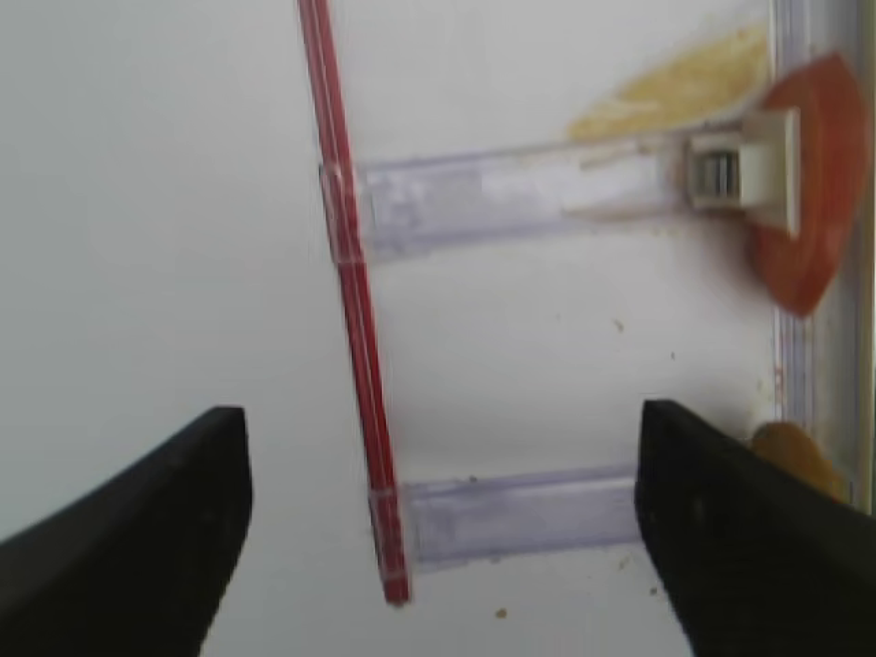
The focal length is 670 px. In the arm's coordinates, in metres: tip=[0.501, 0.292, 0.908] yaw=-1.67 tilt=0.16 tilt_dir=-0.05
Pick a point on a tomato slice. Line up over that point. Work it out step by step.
Tomato slice: at (798, 267)
Spot straight below the gripper: (441, 290)
Offset right in the image ≈ 0.111 m
Offset up in the image ≈ 0.017 m
Image right, in the arm's axes = (cos(yaw), sin(yaw)) = (cos(-1.67), sin(-1.67)) = (-0.099, -0.995)
Image up, in the arm's axes = (-sin(yaw), cos(yaw)) = (0.995, -0.099)
Move = offset right × image right + offset up × image up = 0.111 × (-0.099, -0.995) + 0.017 × (0.995, -0.099) = (0.006, -0.112) m
New position = tip + move = (0.501, 0.292) + (0.006, -0.112) = (0.507, 0.180) m
Distance to move = √(0.006² + (-0.112)²) = 0.112 m
Lined up before the move (within 0.02 m)? 0.112 ≥ 0.02, so no
